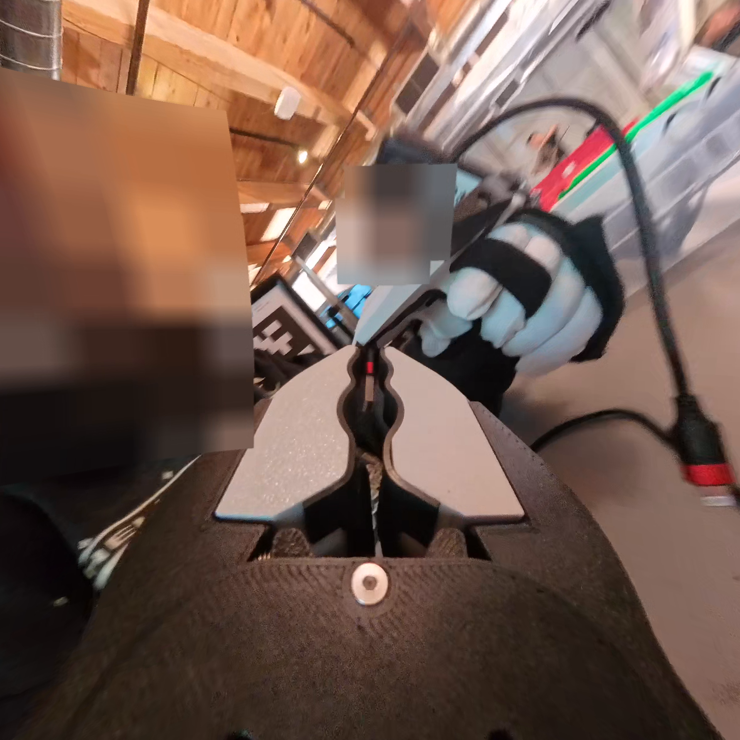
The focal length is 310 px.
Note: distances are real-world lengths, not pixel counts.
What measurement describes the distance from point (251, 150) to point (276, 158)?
461 millimetres

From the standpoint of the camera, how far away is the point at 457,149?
0.703 ft

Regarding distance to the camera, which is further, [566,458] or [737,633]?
[566,458]

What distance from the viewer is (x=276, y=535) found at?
2.36 inches

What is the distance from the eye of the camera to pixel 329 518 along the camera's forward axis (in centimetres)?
7.2

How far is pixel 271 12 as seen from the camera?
261.7 centimetres

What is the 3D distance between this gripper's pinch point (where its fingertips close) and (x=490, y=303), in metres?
0.064

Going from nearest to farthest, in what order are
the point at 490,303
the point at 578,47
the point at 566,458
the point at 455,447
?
the point at 455,447 < the point at 490,303 < the point at 566,458 < the point at 578,47

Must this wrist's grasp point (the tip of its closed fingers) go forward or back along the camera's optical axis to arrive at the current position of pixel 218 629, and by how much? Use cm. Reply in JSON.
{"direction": "back", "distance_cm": 10.0}

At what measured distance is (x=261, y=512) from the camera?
0.064 meters

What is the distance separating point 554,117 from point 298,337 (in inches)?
258.84

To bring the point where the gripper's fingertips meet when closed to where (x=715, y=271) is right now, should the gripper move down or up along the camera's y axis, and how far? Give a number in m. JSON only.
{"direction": "up", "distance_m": 0.069}

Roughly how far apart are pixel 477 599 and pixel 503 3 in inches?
211.49

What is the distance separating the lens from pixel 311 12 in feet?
9.414

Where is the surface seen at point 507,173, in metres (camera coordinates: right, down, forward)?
(0.077, -0.110, 0.175)

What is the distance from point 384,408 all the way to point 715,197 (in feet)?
1.273

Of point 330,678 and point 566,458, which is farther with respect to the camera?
point 566,458

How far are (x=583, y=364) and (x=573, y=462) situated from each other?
0.386 feet

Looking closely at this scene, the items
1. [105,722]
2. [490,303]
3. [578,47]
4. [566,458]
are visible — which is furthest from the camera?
[578,47]

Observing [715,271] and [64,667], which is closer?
[64,667]

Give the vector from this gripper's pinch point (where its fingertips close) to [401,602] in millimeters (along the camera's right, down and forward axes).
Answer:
(5, 44, -97)

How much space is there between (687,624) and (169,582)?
0.531 feet

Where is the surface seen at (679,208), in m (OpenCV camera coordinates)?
(0.280, -0.146, 0.281)

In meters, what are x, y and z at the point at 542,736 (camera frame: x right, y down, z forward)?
(0.020, 0.043, 0.037)

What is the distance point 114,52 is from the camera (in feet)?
6.712

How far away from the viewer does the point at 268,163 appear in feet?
13.210

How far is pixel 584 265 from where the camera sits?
15.6 cm
